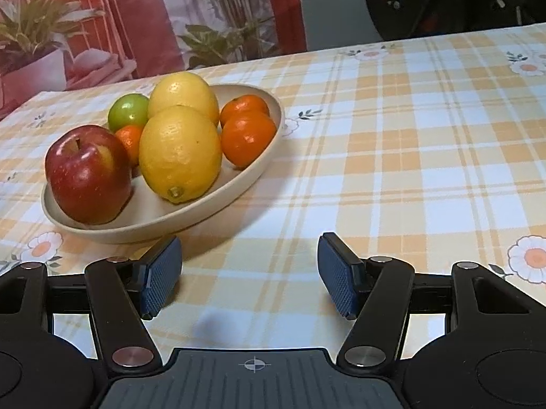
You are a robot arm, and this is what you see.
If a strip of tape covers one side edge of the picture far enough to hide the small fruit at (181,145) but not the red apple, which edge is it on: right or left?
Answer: right
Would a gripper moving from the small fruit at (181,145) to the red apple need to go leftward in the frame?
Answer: yes
